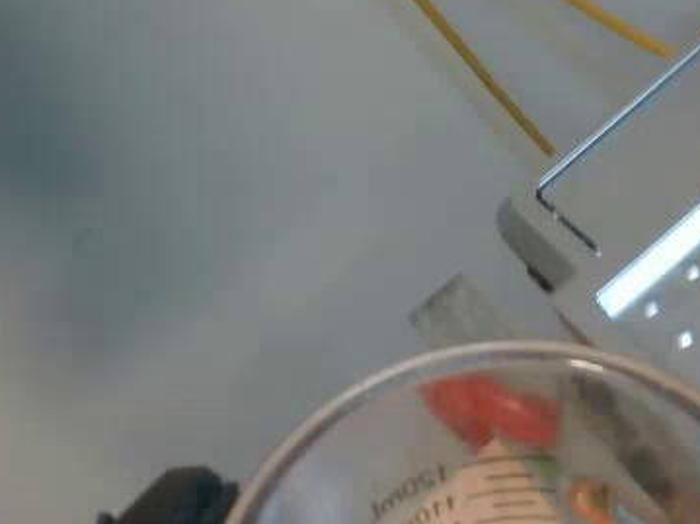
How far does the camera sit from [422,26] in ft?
3.86

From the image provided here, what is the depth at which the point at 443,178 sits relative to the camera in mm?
1284

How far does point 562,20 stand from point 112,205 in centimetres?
48.3

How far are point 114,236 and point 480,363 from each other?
1085 mm

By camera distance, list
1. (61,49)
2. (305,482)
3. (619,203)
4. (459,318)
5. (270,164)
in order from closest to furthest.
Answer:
(305,482) → (619,203) → (459,318) → (61,49) → (270,164)

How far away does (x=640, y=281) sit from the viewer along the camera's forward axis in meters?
0.38

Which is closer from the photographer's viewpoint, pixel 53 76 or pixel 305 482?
pixel 305 482

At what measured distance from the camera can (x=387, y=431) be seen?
12.7cm

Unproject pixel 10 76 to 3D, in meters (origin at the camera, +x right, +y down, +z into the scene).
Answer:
(-0.290, -0.159, 1.064)

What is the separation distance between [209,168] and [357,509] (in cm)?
106.5

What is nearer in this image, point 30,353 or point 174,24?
point 174,24

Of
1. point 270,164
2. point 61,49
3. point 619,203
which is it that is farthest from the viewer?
point 270,164

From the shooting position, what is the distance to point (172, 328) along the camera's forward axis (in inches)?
49.84

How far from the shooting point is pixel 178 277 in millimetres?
1235

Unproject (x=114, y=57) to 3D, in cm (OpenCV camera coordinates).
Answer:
(-20.8, -18.2, 108.6)

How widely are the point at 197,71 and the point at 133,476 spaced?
49.4 cm

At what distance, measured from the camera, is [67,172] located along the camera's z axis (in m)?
1.13

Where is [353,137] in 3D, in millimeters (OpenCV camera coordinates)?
(4, -128, 1214)

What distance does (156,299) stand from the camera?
1.24m

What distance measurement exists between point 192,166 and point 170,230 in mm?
74

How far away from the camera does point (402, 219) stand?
129.6 centimetres

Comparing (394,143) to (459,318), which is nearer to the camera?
(459,318)

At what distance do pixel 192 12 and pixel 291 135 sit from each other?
0.16 meters
